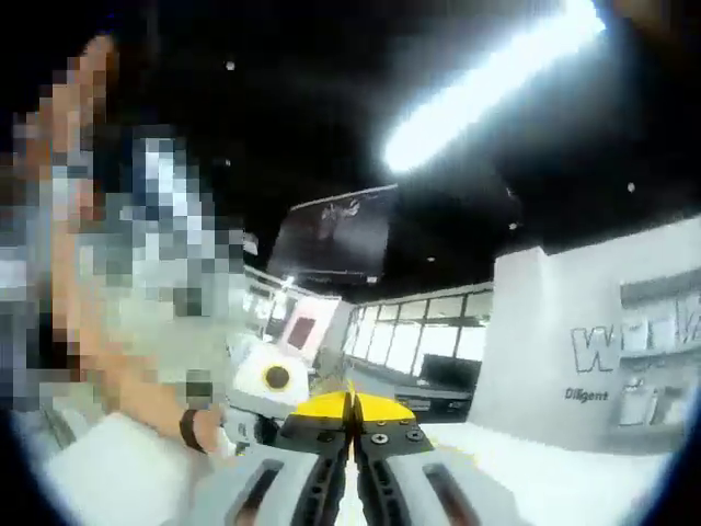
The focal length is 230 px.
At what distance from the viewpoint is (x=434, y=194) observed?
7.401 feet

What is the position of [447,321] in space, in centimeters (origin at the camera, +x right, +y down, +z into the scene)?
(171.0, 69.5, 394.1)

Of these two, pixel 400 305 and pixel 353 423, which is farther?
pixel 400 305

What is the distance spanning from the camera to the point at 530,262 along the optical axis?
211.0 centimetres

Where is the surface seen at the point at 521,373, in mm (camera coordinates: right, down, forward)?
(1717, 914, 1769)

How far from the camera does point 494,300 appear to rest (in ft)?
7.907

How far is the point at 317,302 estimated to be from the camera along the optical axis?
82.5 cm

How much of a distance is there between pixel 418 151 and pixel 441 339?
328.4 centimetres

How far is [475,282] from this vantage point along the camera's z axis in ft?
11.747

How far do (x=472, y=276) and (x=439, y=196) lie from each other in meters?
1.797

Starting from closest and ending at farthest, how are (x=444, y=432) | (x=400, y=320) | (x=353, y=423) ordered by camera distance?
(x=353, y=423) → (x=444, y=432) → (x=400, y=320)

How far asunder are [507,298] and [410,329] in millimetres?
2715

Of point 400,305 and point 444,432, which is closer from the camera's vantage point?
point 444,432

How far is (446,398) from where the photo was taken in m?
2.227

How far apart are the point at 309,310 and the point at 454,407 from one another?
7.861ft

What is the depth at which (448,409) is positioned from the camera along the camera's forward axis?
2.241 metres

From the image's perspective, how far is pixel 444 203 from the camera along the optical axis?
231.3 centimetres
